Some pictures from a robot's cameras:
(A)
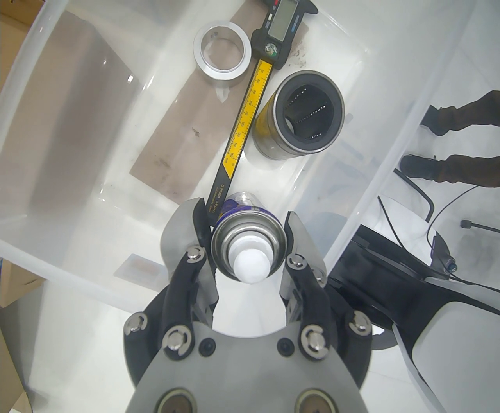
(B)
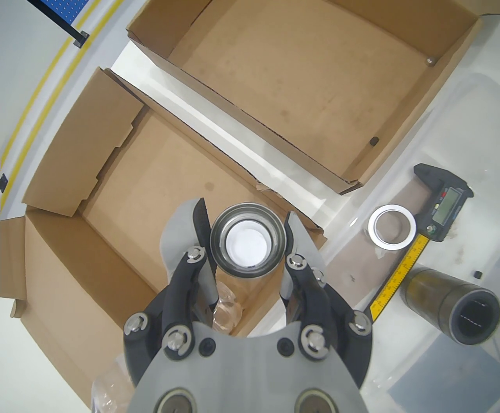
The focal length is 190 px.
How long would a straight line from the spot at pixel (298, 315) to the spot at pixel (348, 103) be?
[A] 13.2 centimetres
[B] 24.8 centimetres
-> [B]
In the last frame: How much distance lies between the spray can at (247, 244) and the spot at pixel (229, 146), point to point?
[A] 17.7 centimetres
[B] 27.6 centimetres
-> [A]
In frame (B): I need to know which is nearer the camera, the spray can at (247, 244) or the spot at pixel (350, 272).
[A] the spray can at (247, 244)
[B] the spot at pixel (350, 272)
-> [A]
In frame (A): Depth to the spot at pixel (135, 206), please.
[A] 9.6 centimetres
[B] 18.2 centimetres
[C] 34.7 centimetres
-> [B]
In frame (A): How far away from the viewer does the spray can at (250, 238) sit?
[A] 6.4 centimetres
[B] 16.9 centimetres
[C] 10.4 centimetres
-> [C]
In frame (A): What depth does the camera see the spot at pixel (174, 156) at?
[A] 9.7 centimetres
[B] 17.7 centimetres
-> [B]
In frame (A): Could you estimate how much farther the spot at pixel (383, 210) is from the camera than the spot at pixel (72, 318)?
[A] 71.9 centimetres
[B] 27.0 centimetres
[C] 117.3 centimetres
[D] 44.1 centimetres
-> [D]
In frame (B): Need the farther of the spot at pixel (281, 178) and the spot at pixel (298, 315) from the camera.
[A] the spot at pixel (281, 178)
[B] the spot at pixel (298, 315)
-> [A]
